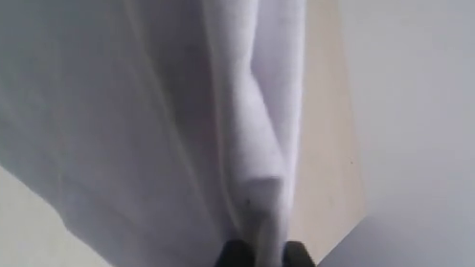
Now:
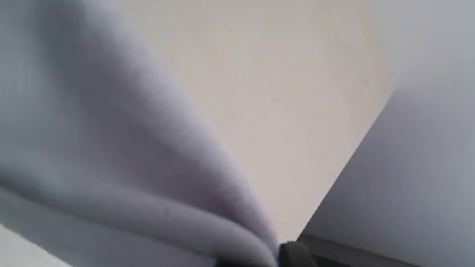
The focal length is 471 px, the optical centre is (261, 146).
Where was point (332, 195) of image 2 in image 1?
out of view
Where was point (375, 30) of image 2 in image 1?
[345, 145]
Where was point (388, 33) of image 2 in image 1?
[358, 151]
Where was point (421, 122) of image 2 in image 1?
[383, 254]
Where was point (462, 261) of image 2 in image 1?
out of view
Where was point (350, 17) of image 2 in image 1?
[316, 127]
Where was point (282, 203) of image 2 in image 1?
out of view
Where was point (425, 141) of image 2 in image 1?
out of view
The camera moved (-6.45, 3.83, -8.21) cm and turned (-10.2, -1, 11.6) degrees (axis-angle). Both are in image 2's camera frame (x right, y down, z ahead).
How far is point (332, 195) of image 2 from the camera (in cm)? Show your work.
Same point in image 1: out of view, so can't triangulate
Estimated depth ≈ 120.8 cm
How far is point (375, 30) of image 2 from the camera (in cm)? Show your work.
Same point in image 1: (345, 145)
Lens distortion: small
With the camera's turn undone = (345, 145) rotated by (10.2, 1, -11.6) degrees = (345, 42)
Disparity in x = 345 - 375 = -30 px
Pixels from centre = 345 - 261 = 84 px
Depth = (focal length · move right - pixels from centre · move ahead) / disparity = (471 · (-6.45) - 84 · (-8.21)) / (-30) = (-3037.95 - (-689.64)) / (-30) = -2348.31 / (-30) = 78.3 cm
